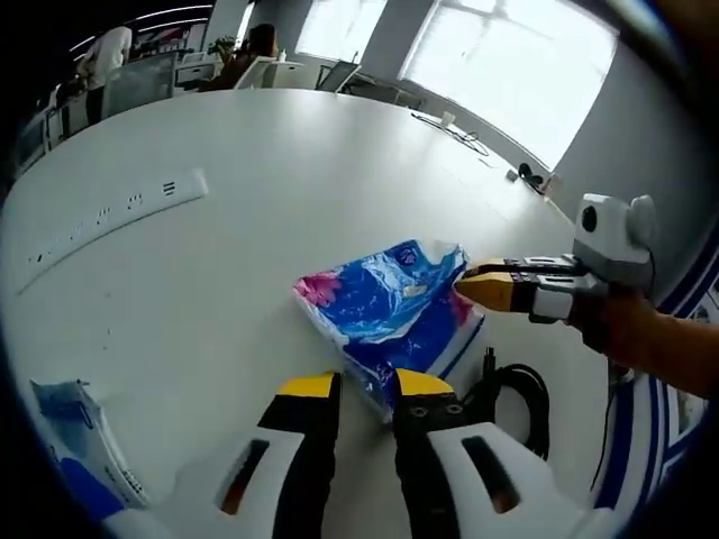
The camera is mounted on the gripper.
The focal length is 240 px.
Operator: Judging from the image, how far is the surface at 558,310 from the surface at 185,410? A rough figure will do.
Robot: 258 millimeters.
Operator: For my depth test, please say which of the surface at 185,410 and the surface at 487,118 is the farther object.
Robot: The surface at 487,118.
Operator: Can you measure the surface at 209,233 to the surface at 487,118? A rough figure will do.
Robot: 2263 millimeters.
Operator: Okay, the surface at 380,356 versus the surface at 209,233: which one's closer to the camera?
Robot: The surface at 380,356.
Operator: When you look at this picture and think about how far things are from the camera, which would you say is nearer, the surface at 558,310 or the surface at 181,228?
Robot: The surface at 558,310.
